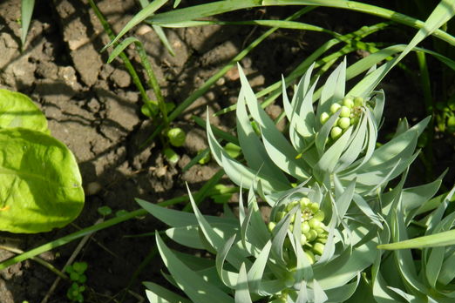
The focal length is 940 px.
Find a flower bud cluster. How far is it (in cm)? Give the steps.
Location: (307, 226)
Edges: (293, 201), (322, 252)
Size in the image = sqrt((322 - 293)^2 + (252 - 201)^2) = 59 px
True size: about 4.0 cm
Distance = focal length * true size / size in the image = 940 * 4.0 / 59 = 63.7 cm
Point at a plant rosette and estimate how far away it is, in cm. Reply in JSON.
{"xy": [333, 279], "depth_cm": 65.9}
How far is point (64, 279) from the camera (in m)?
0.854
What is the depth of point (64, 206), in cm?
84.5
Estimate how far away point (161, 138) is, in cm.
89.3
